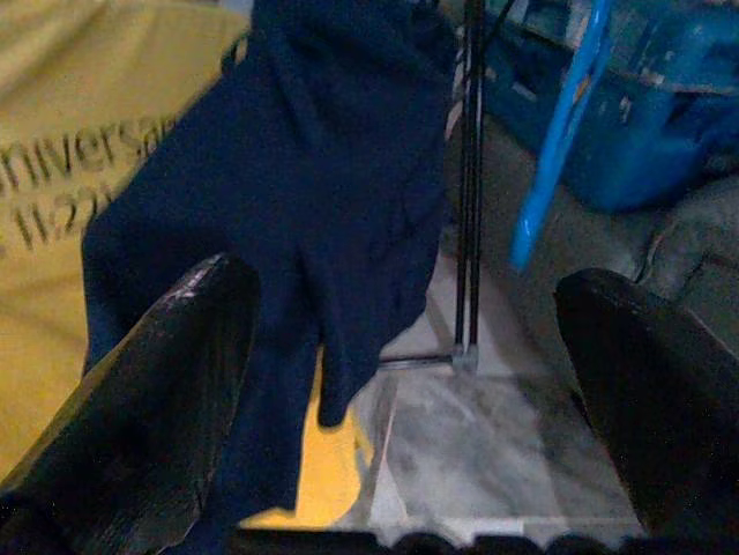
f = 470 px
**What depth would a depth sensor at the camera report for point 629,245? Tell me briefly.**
69.6 cm.

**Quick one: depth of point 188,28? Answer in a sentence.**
It's 32.4 cm away.

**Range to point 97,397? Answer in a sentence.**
Point 97,397 sits about 5.9 cm away.

